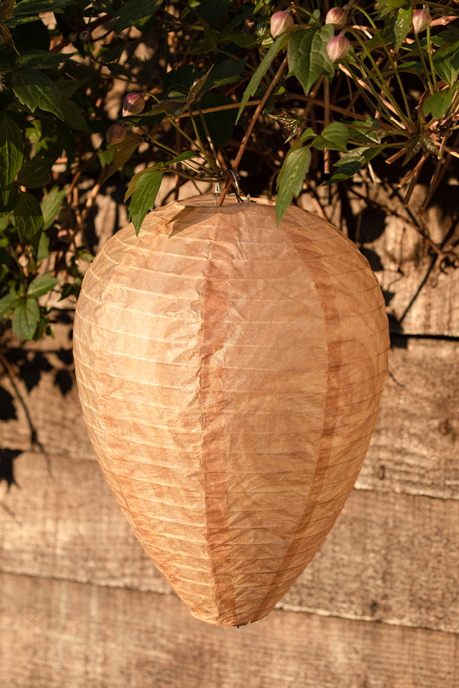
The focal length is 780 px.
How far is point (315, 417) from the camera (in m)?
0.51
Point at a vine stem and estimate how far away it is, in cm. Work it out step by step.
Position in the image: (249, 131)
Edges: (218, 205), (286, 55)
Apparent span = sqrt((286 - 218)**2 + (205 - 55)**2) = 165 px
Real span ~ 11.5 cm
Distance = focal length * real span / apparent span = 780 * 11.5 / 165 = 54.4 cm
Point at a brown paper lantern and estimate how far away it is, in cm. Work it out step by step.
Position in the image: (229, 392)
Edges: (229, 200), (233, 622)
Apparent span = sqrt((233 - 229)**2 + (622 - 200)**2) = 422 px
Real span ~ 28.1 cm
Distance = focal length * real span / apparent span = 780 * 28.1 / 422 = 51.9 cm
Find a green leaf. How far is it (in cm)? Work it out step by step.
Position in the image: (262, 71)
Edges: (236, 121), (287, 35)
Apparent span = sqrt((287 - 236)**2 + (121 - 35)**2) = 100 px
Real span ~ 6.1 cm
Distance = focal length * real span / apparent span = 780 * 6.1 / 100 = 47.6 cm
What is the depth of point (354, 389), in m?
0.53
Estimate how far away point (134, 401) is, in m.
0.52
